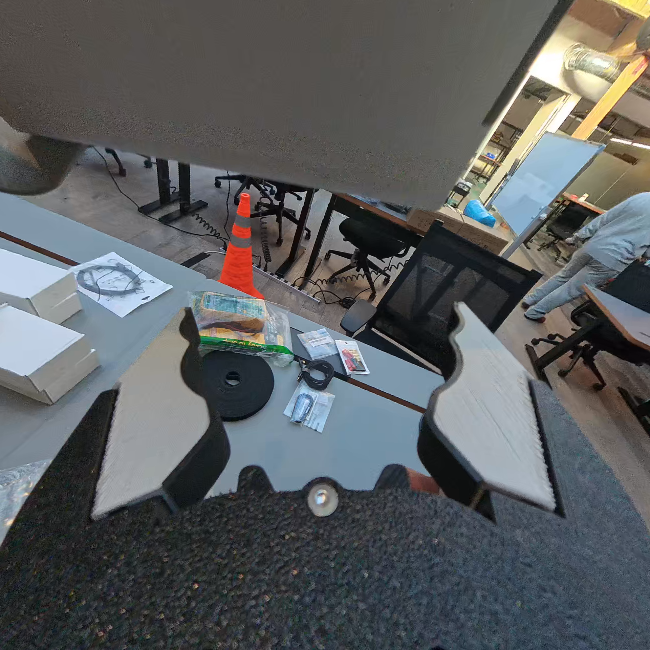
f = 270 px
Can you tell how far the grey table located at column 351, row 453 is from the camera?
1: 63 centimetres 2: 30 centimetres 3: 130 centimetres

1: 63 centimetres

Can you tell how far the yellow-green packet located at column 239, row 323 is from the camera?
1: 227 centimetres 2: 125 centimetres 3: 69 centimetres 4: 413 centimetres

3: 69 centimetres

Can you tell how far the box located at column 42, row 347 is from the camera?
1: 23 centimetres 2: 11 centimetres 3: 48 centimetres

3: 48 centimetres

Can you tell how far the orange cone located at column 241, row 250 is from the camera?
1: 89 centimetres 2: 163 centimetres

2: 163 centimetres

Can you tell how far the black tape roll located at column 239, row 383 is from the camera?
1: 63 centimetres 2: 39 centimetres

1: 63 centimetres

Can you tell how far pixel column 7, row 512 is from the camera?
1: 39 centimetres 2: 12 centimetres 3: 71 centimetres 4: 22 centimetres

1: 39 centimetres

